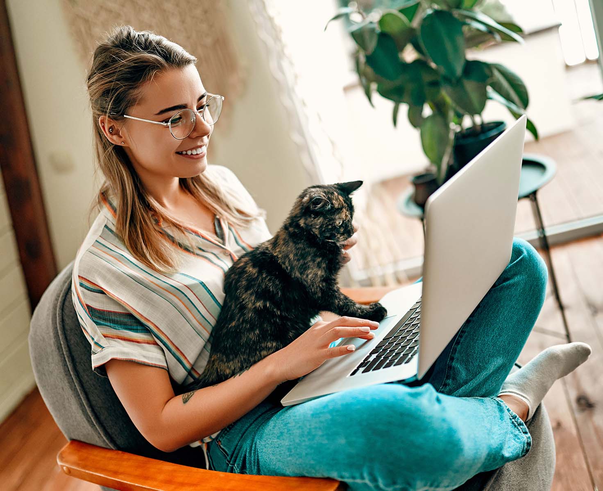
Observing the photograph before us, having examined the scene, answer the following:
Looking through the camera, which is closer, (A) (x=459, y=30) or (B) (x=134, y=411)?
(B) (x=134, y=411)

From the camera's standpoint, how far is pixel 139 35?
1192mm

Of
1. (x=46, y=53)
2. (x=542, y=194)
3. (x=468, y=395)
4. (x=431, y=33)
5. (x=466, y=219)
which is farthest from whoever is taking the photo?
(x=542, y=194)

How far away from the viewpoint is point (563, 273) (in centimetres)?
238

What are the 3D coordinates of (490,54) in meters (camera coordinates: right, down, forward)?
(1.03, -1.04, 2.82)

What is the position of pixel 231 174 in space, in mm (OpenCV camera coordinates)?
(-221, -225, 1642)

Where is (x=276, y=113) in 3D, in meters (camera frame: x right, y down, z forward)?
(-0.12, -0.62, 2.46)

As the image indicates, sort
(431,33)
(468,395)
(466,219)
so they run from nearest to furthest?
(466,219) → (468,395) → (431,33)

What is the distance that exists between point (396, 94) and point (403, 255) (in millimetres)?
1155

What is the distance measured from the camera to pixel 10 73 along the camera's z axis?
2.36 m

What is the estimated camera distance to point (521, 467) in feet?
3.38

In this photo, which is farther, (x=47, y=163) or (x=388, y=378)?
(x=47, y=163)

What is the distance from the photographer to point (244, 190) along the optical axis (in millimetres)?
1639

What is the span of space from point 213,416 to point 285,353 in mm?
199

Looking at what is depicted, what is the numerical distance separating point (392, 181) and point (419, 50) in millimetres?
1390

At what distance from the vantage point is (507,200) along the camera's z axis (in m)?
1.08

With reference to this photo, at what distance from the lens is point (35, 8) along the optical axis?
2.32 metres

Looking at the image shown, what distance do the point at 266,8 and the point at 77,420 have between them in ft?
6.00

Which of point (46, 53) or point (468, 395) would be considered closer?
point (468, 395)

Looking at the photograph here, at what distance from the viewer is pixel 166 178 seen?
1.34 metres

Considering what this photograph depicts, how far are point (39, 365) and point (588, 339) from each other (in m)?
1.80

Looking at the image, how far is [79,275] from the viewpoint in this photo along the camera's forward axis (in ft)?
3.65

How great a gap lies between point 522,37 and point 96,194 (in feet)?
7.64
